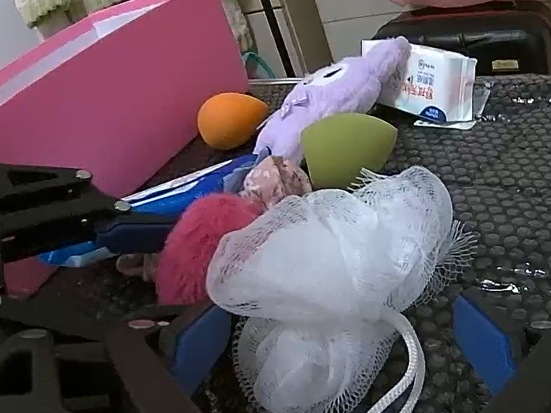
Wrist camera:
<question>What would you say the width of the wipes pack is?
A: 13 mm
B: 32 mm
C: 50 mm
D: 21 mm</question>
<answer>C</answer>
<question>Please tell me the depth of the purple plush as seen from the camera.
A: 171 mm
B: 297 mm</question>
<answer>B</answer>
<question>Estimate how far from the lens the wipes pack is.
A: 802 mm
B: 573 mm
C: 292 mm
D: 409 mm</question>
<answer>C</answer>
